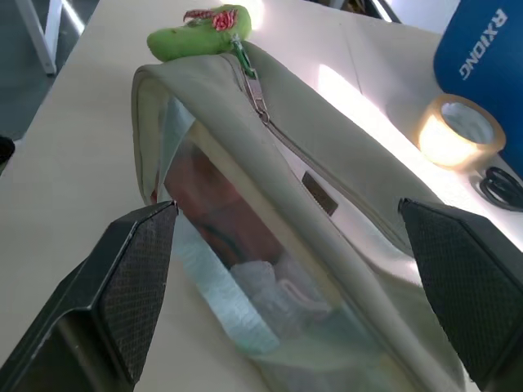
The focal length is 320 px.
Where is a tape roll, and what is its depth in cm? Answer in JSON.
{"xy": [476, 140], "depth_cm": 41.6}
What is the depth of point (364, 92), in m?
0.465
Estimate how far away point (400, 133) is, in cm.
43.4
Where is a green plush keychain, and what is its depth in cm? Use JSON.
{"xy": [209, 33], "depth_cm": 19.1}
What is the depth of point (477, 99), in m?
0.456
